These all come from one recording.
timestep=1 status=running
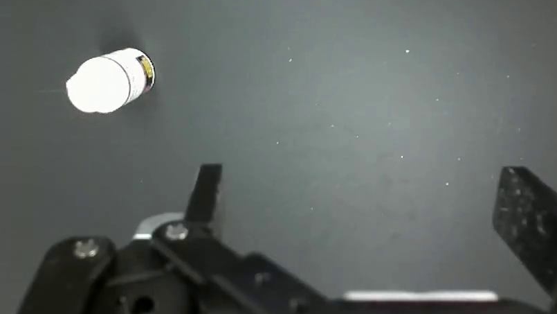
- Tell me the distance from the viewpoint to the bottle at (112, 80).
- 50.4cm or so.
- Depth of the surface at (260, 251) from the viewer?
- Close to 63.2cm.
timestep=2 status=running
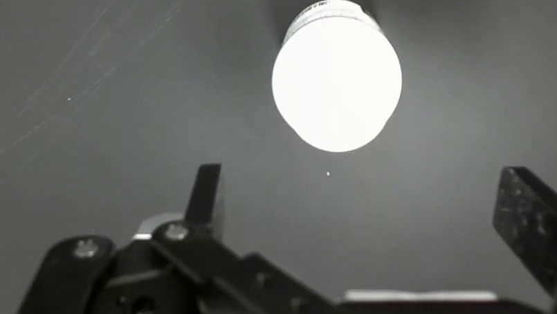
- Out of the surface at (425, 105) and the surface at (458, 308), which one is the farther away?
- The surface at (425, 105).
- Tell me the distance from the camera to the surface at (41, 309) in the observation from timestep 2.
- Looks like 9.1cm.
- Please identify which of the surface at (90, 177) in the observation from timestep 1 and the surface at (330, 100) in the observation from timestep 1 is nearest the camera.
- The surface at (330, 100) in the observation from timestep 1 is in front.
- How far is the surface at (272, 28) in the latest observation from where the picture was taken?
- I'd estimate 28.3cm.
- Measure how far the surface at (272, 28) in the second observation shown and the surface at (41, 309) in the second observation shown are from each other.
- My estimate is 22.0cm.
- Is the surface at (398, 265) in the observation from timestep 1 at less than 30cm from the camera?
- No.
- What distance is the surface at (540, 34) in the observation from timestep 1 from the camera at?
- Estimated at 49.2cm.
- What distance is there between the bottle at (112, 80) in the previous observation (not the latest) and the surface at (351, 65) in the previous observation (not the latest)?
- Best guess: 24.7cm.
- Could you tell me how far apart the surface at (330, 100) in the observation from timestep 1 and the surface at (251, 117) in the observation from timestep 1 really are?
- My estimate is 9.2cm.
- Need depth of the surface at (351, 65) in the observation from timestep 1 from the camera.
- Maybe 53.4cm.
